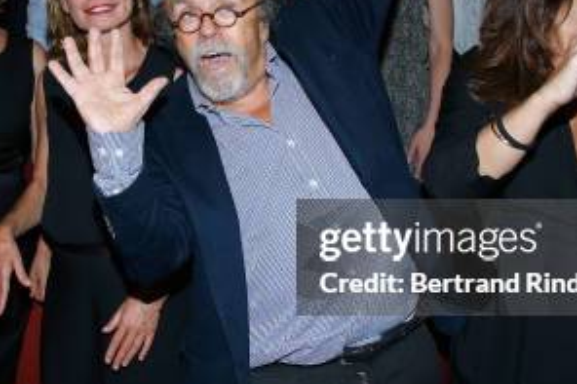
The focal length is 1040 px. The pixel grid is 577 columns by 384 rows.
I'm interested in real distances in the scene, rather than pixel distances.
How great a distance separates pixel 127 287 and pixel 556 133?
106 cm

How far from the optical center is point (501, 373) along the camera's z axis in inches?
86.3

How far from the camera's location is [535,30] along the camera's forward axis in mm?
2214

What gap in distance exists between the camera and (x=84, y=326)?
2.57 meters

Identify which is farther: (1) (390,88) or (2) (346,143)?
(1) (390,88)

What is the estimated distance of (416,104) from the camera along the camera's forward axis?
3755 mm

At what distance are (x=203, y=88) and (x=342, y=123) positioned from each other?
30 centimetres

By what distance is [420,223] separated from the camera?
88.9 inches

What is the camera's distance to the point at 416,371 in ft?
7.40

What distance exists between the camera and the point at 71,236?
255 cm

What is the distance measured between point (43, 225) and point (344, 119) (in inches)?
33.8

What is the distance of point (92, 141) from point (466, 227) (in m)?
0.82

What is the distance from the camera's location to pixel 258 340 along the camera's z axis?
7.04ft

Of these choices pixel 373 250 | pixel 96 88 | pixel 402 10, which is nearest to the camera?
pixel 96 88

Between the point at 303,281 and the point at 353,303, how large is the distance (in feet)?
0.38

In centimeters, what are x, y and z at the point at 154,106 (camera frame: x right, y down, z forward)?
(-29, -19, 223)

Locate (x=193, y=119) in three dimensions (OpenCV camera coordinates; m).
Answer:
(-0.20, -0.15, 2.17)

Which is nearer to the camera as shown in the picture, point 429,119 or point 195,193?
point 195,193

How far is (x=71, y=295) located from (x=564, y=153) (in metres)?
1.23

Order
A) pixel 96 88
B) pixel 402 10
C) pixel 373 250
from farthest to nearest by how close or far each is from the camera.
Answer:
pixel 402 10, pixel 373 250, pixel 96 88

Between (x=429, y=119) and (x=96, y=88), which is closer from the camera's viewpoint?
(x=96, y=88)

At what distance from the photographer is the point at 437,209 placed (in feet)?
7.25

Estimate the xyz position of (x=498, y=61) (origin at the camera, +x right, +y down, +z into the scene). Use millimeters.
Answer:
(436, -274, 2209)
